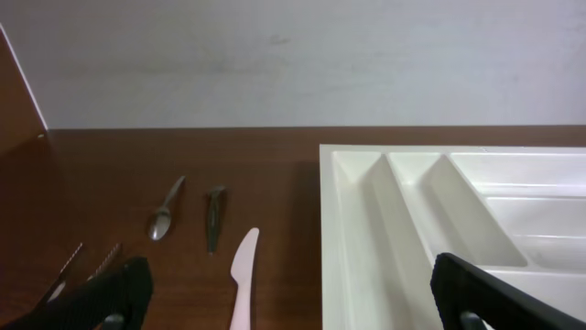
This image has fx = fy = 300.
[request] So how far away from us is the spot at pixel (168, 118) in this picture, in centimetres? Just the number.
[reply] 61.2
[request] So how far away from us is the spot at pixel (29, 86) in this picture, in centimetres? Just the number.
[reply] 58.4
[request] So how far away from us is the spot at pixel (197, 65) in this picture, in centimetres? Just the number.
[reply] 56.1
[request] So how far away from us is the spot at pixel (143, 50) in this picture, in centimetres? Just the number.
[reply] 55.0
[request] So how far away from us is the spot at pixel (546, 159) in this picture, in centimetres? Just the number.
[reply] 40.2
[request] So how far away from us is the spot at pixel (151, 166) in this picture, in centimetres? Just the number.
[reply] 48.9
